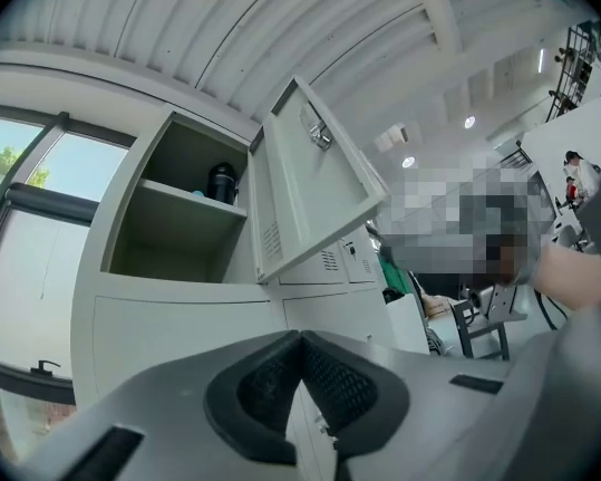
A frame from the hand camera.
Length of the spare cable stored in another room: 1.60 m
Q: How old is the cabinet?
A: The photo doesn't show how old the cabinet is, so I can't tell.
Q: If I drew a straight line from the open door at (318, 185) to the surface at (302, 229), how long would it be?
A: 6.2 cm
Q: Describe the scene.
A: A gripper with dark, textured fingers points toward a light-colored metal cabinet in a bright room with a white ribbed ceiling. The cabinet is open, with a dark item on its shelf and a window to the left. On the right are a pixelated area, assorted equipment and a person in the background.
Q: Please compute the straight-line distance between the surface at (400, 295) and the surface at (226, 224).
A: 90.0 cm
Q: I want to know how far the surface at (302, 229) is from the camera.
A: 22.1 cm
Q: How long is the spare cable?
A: It is 1.60 m long.
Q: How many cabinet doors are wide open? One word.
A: One
